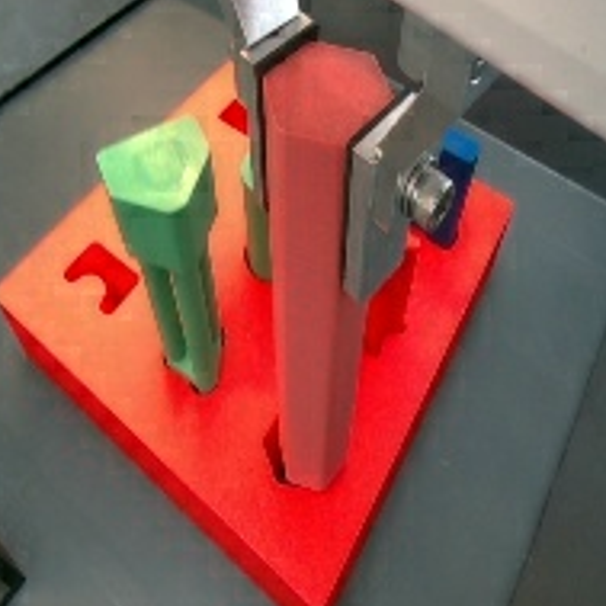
Q1. Report the depth value at the spot at 594,440. Report lengths in mm. Return JSON.
A1. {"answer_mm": 282}

Q2. Report the depth value at the spot at 444,113. Report lengths in mm. Return JSON.
A2. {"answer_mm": 103}

Q3. Report the depth value at the spot at 277,440. Report lengths in mm. Return JSON.
A3. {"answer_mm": 261}

Q4. Report the depth value at the spot at 373,306. Report lengths in mm. Return JSON.
A4. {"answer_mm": 246}

Q5. Report the depth value at the spot at 306,101. Report lengths in mm. Return JSON.
A5. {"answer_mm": 125}

